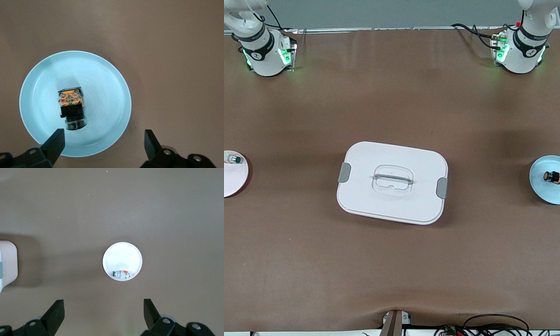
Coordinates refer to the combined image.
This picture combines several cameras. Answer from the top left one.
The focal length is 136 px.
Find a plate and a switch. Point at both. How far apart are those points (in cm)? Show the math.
Plate: at (105, 80), depth ≈ 24.1 cm
Switch: at (72, 108), depth ≈ 21.8 cm
Gap in the image plane ≈ 6.9 cm
Depth gap = 24.1 − 21.8 = 2.3 cm
Straight-line distance = √(gap in the image plane² + depth gap²) = √(6.9² + 2.3²) = 7.3 cm
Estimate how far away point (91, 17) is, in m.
0.228
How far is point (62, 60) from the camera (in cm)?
22.9
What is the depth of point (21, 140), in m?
0.250
